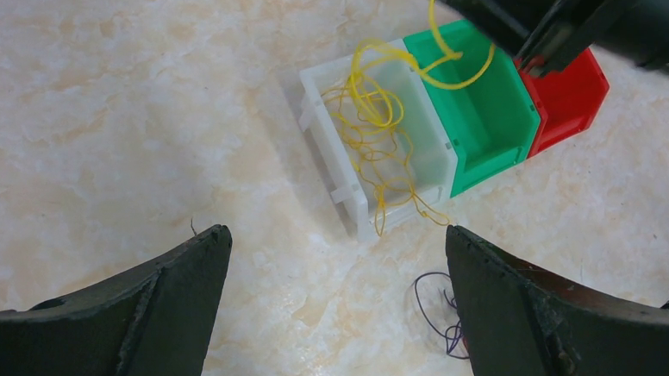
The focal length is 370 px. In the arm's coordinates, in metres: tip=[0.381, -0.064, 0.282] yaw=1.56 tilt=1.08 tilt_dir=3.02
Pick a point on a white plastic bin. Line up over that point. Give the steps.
White plastic bin: pixel (433, 163)
Spot straight below the gripper: (286, 251)
Error right in the image: about 0.155 m
Error up in the image: about 0.096 m
Image right, in the arm's axes = (cos(yaw), sin(yaw)) = (cos(1.56), sin(1.56)) = (0.011, 1.000)
Image up, in the arm's axes = (-sin(yaw), cos(yaw)) = (-1.000, 0.011)
Move = error right * image right + error up * image up = 0.155 * (0.011, 1.000) + 0.096 * (-1.000, 0.011) = (-0.094, 0.156) m
Target = tip + move = (0.381, -0.064) + (-0.094, 0.156) = (0.287, 0.092) m
Distance to move = sqrt((-0.094)^2 + 0.156^2) = 0.182 m
Lined up before the move (within 0.02 m)? 0.182 >= 0.02, so no
